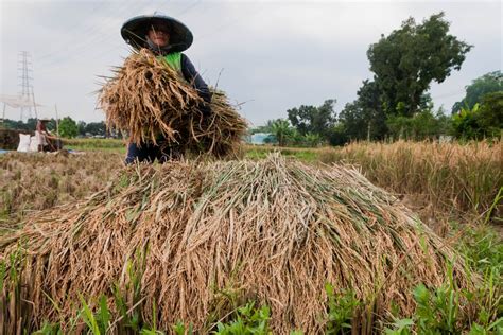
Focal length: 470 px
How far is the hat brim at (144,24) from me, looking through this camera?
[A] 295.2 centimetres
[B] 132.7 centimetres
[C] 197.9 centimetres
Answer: A
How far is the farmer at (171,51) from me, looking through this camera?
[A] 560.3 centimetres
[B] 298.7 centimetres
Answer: B
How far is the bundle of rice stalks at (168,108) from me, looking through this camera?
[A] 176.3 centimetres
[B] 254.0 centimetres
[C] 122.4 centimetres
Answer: B
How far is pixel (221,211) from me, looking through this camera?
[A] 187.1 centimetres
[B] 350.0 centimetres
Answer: A
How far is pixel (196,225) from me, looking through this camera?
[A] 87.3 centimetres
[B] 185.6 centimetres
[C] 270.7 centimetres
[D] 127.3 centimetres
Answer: B
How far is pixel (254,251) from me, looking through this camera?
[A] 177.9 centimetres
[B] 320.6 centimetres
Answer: A
